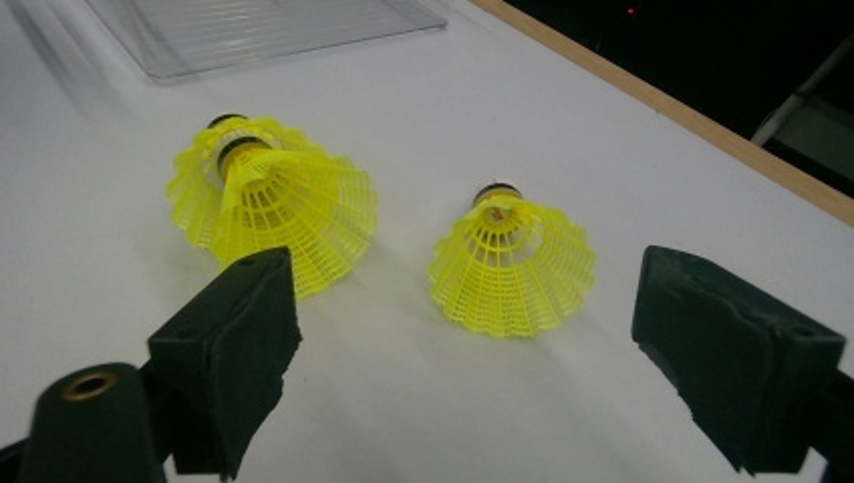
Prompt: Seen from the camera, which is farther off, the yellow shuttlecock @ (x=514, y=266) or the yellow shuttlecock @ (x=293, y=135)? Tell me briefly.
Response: The yellow shuttlecock @ (x=514, y=266) sits farther back.

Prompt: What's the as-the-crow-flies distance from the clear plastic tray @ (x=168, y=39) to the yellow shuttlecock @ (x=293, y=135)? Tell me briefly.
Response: roughly 0.188 m

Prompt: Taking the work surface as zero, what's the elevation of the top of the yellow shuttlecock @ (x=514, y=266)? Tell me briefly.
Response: It reaches 0.048 m.

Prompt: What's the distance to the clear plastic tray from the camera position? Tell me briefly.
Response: It's about 0.288 m away.

